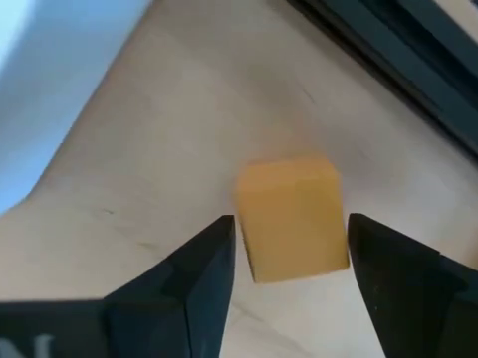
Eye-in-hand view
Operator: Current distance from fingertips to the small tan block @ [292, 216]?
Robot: 14 millimeters
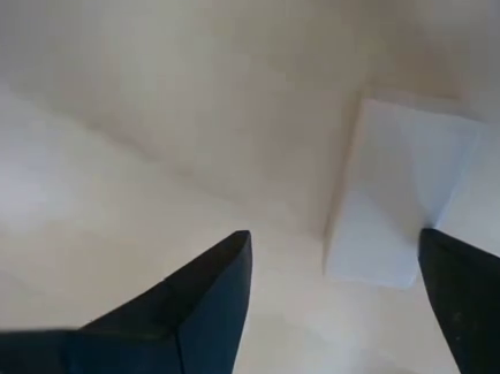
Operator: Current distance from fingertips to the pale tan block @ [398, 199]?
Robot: 28 millimeters
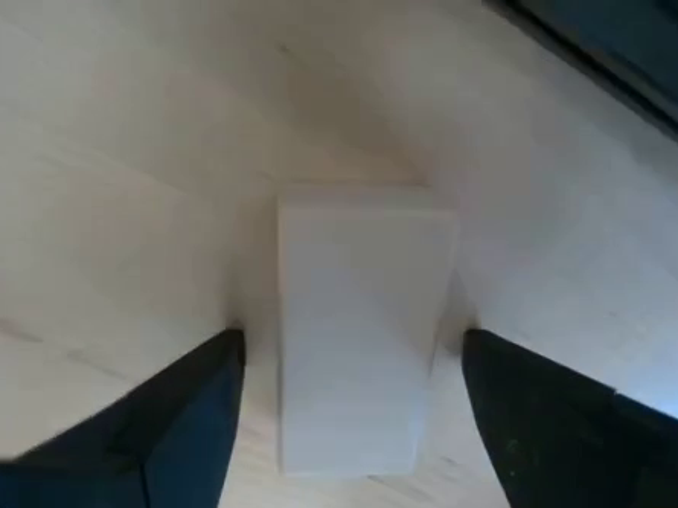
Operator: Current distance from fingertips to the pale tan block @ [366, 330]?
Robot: 14 millimeters
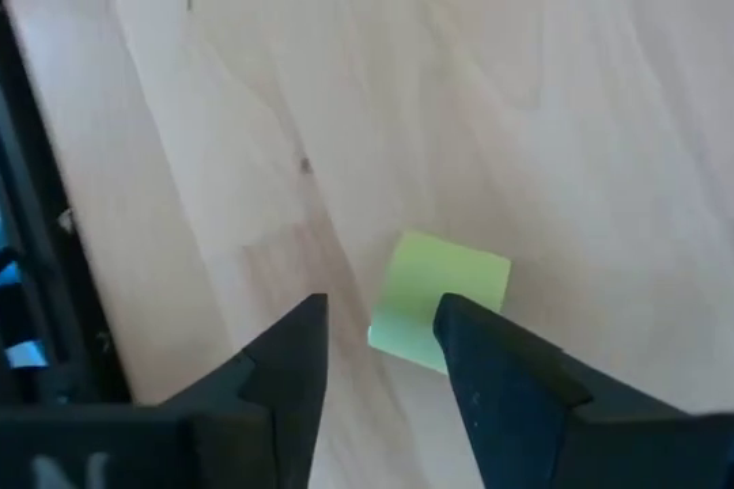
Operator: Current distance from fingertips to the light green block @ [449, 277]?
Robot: 18 millimeters
